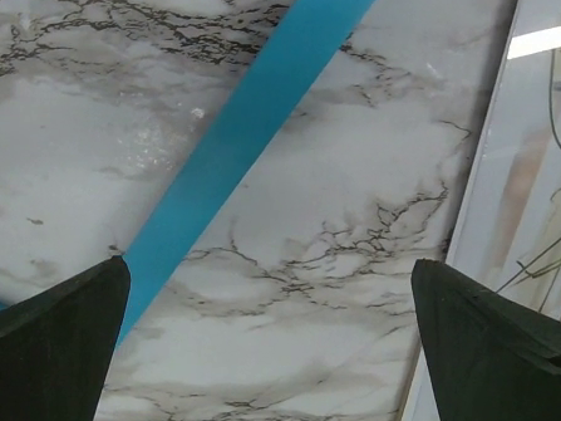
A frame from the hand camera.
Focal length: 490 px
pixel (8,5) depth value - 0.17 meters
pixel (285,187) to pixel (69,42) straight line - 0.10 meters
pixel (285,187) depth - 0.20 meters
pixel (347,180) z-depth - 0.20 meters
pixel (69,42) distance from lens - 0.17 meters
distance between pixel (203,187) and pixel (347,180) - 0.06 meters
